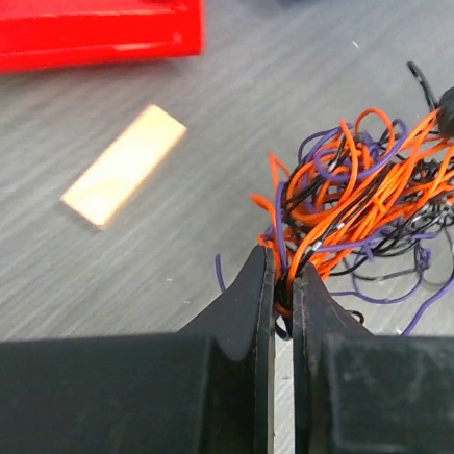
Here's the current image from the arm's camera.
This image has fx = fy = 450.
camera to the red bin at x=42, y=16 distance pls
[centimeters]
roughly 22.3 centimeters
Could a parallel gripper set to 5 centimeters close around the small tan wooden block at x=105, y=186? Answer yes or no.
yes
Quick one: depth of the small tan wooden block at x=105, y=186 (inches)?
roughly 9.4 inches
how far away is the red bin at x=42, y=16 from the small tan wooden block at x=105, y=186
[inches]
roughly 3.5 inches
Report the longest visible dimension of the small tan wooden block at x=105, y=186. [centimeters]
roughly 7.4 centimeters
